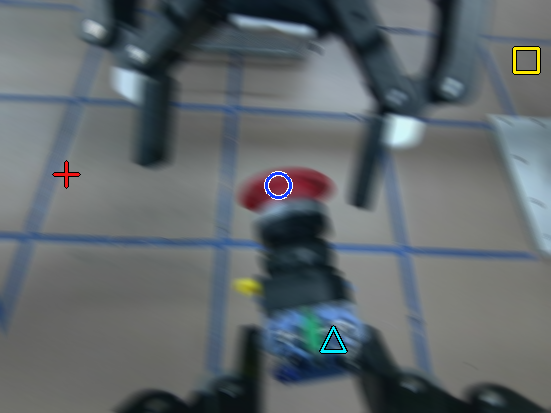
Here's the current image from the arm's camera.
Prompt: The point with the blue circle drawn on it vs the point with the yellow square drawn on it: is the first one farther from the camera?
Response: nope

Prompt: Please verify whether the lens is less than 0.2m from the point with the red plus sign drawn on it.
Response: nope

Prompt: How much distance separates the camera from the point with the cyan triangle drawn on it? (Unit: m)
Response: around 0.142m

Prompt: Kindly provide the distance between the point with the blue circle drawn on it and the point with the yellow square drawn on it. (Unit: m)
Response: around 0.734m

